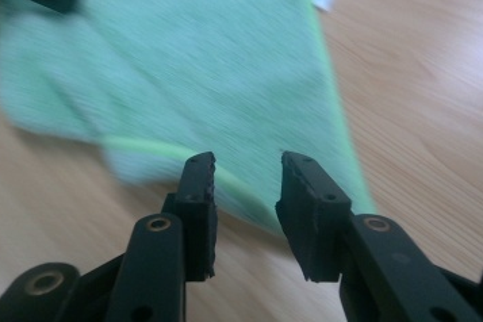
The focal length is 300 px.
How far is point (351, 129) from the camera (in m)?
0.173
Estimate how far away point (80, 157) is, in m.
0.172
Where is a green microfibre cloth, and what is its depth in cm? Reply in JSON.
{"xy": [164, 79], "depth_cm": 19.1}
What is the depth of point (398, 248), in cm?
6.2
